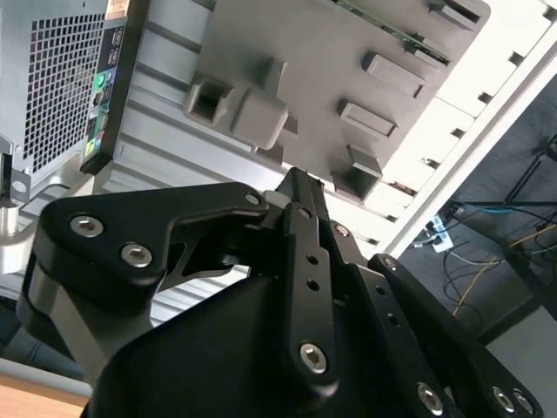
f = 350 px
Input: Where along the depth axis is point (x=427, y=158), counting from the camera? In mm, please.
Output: 377
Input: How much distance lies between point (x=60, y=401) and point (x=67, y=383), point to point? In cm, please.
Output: 5.6
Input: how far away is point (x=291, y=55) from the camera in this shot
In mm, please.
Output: 314
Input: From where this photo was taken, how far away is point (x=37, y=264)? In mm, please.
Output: 75
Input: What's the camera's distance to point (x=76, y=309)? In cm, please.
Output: 7.0
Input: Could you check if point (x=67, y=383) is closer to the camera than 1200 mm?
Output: yes
